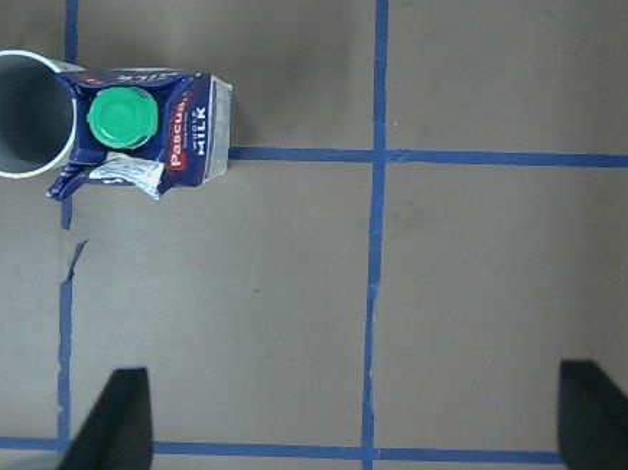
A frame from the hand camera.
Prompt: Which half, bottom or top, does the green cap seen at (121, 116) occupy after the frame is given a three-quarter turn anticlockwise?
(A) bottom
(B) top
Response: (B) top

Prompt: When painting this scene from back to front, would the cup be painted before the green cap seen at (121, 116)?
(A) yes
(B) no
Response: (A) yes

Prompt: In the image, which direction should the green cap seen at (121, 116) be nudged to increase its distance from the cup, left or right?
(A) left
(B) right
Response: (B) right

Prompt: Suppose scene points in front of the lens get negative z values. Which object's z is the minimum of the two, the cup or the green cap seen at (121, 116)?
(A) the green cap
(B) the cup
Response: (B) the cup

